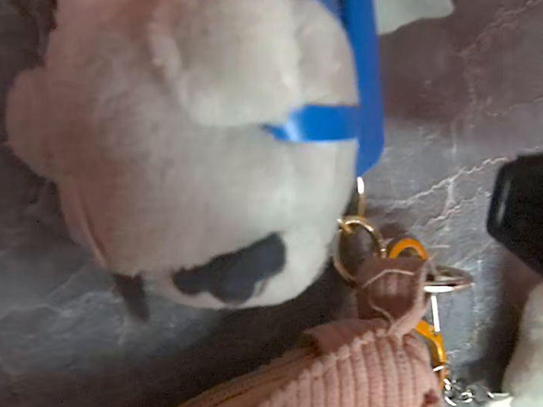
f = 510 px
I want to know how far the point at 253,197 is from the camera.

3.2 inches

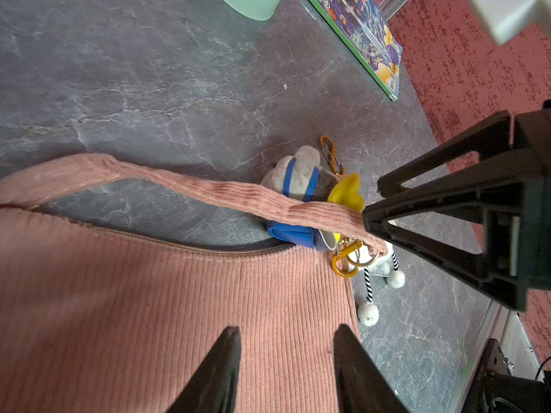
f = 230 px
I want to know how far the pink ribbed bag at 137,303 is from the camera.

5.3 inches

